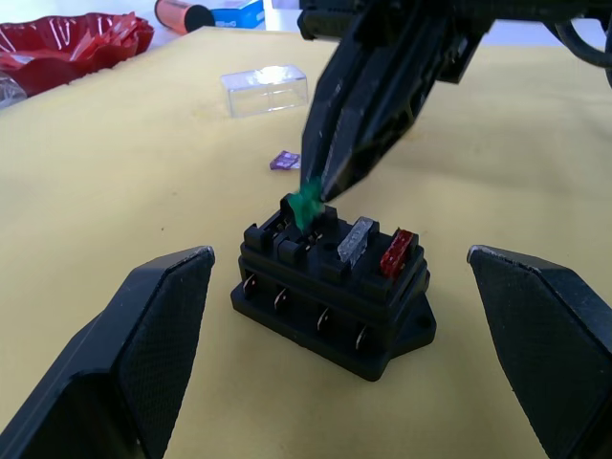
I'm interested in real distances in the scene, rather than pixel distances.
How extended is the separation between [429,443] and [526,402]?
42 mm

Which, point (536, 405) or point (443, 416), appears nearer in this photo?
point (536, 405)

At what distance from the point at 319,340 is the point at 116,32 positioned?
1.620 ft

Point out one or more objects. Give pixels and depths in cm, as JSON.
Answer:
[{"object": "purplish fuse", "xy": [284, 159], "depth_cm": 23.7}, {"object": "green fuse", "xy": [304, 207], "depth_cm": 13.4}, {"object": "fuse box", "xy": [330, 297], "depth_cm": 12.7}]

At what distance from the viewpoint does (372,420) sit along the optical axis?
117 millimetres

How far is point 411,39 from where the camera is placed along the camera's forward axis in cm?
12.1

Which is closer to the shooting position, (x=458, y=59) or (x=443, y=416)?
(x=443, y=416)

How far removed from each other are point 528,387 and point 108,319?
0.269 feet

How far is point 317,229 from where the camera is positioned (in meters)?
0.140

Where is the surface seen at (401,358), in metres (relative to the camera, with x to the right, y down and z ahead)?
(0.035, 0.046, 0.134)

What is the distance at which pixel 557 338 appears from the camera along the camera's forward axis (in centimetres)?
6.7

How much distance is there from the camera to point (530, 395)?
75mm

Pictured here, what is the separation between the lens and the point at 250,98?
0.953 ft

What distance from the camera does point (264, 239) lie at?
0.137 m

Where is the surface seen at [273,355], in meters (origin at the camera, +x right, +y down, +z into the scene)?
(-0.012, 0.046, 0.138)

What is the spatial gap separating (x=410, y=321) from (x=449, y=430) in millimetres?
38

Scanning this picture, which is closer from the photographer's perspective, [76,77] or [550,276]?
[550,276]

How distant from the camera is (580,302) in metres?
0.066
